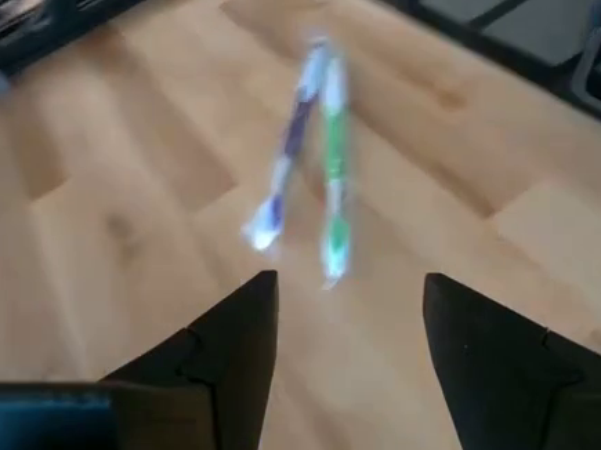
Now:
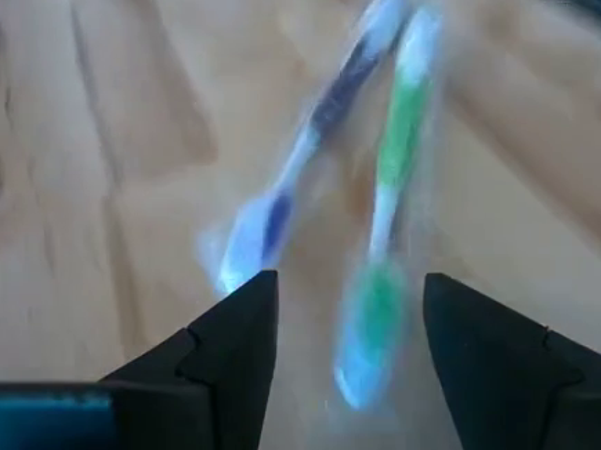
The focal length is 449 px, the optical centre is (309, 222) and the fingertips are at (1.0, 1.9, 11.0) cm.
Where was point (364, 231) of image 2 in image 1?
[325, 207]
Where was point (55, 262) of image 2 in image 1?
[176, 264]
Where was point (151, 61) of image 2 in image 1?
[178, 130]
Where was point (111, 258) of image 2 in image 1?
[201, 254]
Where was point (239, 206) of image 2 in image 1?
[257, 208]
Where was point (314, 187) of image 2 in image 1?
[291, 187]
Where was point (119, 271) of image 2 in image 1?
[208, 258]
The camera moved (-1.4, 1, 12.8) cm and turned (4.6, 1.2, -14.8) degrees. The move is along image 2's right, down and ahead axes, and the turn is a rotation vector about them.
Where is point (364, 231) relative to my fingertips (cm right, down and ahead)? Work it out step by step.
Same point in image 1: (325, 207)
Lens distortion: small
Corrected for the turn = (325, 207) rotated by (-4.6, -1.2, 14.8) degrees = (314, 246)
Shift in x = 314 − 364 = -50 px
Pixels from centre = 314 − 309 = 5 px
Depth = (focal length × move right − pixels from centre × move ahead) / shift = (449 × (-1.4) − 5 × 12.8) / (-50) = (-628.6 − 64) / (-50) = -692.6 / (-50) = 13.9 cm
Right of the camera = (x − centre x) × depth / focal length = (364 − 309) × 13.9 / 449 = 1.7 cm
Down from the camera = (y − centre y) × depth / focal length = (231 − 222) × 13.9 / 449 = 0.3 cm
Offset = (right, down, depth) − fingertips = (1.7, 0.3, 13.9) − (1.0, 1.9, 11.0) = (0.7, -1.6, 2.9) cm
Between the fingers? no
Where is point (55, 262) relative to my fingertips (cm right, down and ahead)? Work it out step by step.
Same point in image 1: (176, 264)
Lens distortion: small
Corrected for the turn = (176, 264) rotated by (-4.6, -1.2, 14.8) degrees = (154, 263)
Shift in x = 154 − 55 = 99 px
Pixels from centre = 154 − 309 = -155 px
Depth = (focal length × move right − pixels from centre × move ahead) / shift = (449 × (-1.4) − (-155) × 12.8) / 99 = (-628.6 − (-1984)) / 99 = 1355.4 / 99 = 13.7 cm
Right of the camera = (x − centre x) × depth / focal length = (55 − 309) × 13.7 / 449 = -7.8 cm
Down from the camera = (y − centre y) × depth / focal length = (262 − 222) × 13.7 / 449 = 1.2 cm
Offset = (right, down, depth) − fingertips = (-7.8, 1.2, 13.7) − (1.0, 1.9, 11.0) = (-8.8, -0.7, 2.7) cm
Between the fingers? no
